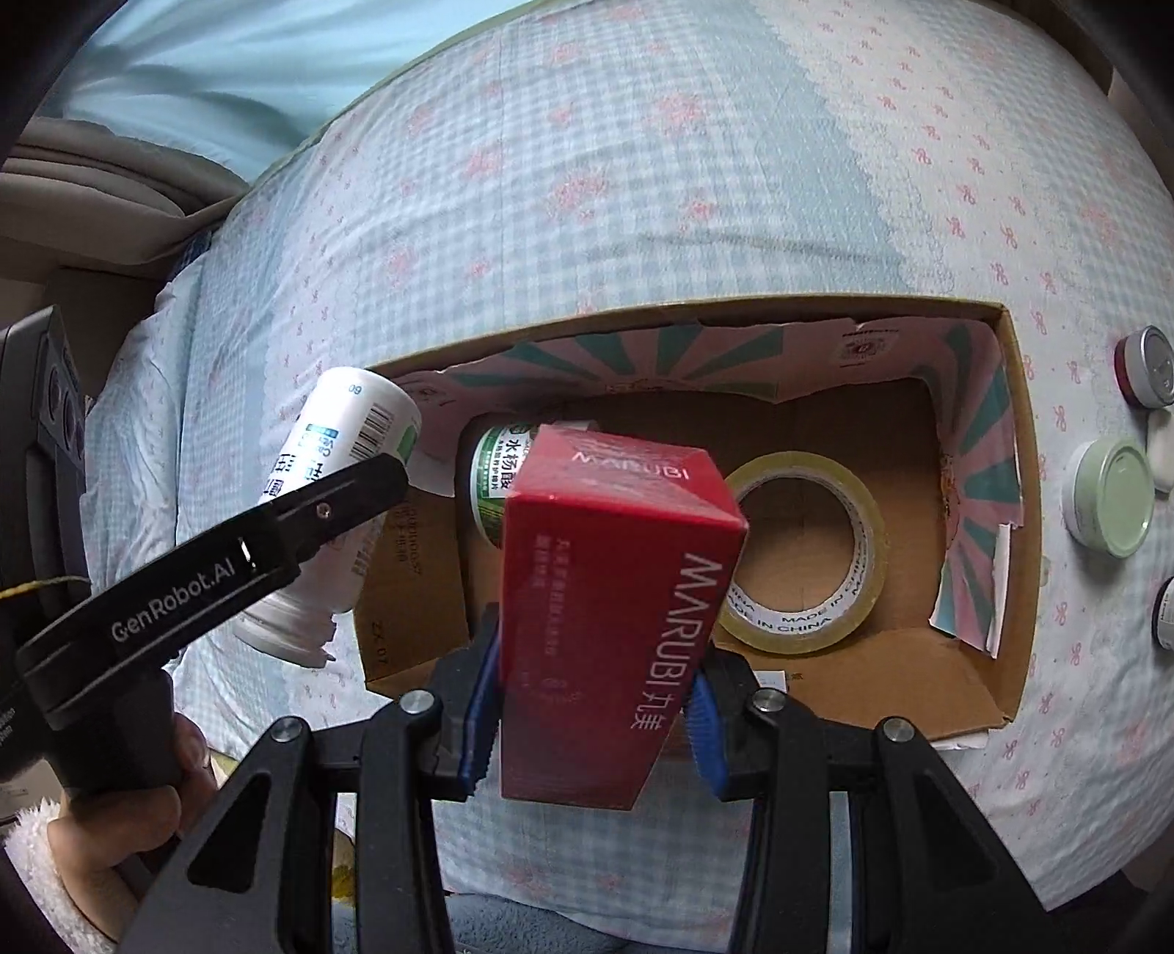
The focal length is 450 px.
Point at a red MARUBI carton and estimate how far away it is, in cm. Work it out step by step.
Location: (616, 609)
Opposite edges: (500, 606), (707, 639)
Span in the image = sqrt((707 - 500)^2 + (639 - 606)^2) = 210 px
Real span: about 4.0 cm
Depth = focal length * real span / span in the image = 450 * 4.0 / 210 = 8.6 cm
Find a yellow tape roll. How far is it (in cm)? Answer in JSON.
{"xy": [800, 558], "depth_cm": 22.1}
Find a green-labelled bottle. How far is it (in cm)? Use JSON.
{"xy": [498, 470], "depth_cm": 20.7}
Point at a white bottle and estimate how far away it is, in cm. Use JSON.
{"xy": [345, 418], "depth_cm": 13.8}
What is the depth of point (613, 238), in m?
0.25
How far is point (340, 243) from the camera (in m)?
0.36
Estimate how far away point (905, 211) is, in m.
0.18
